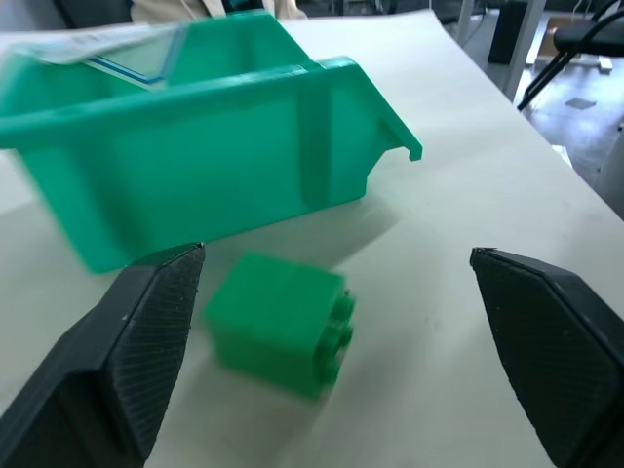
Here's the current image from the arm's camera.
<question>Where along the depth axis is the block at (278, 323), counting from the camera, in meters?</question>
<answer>0.129 m</answer>
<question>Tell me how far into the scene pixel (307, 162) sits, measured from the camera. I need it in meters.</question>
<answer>0.201 m</answer>
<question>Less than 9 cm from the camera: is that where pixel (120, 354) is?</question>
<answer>yes</answer>
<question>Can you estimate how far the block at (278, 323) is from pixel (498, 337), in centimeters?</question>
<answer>6.8 cm</answer>
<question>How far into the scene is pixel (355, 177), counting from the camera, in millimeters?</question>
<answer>220 mm</answer>
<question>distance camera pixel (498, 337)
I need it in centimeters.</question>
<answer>8.6 cm</answer>
